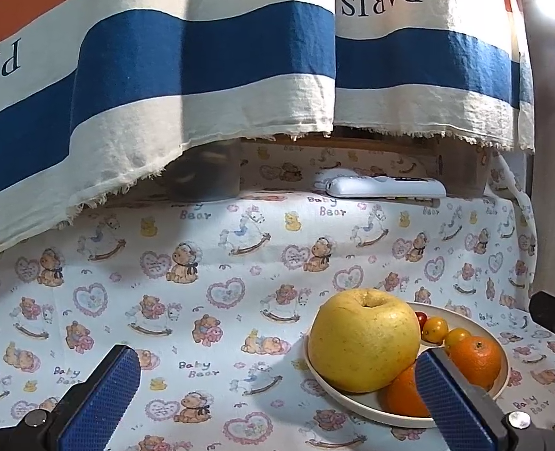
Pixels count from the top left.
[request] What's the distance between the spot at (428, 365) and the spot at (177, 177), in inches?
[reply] 10.9
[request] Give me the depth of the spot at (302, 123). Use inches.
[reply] 9.4
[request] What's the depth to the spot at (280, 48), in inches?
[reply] 8.8
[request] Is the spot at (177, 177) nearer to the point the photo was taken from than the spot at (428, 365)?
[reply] no
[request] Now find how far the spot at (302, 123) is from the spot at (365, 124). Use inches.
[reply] 6.4
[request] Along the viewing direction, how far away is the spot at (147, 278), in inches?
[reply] 11.0
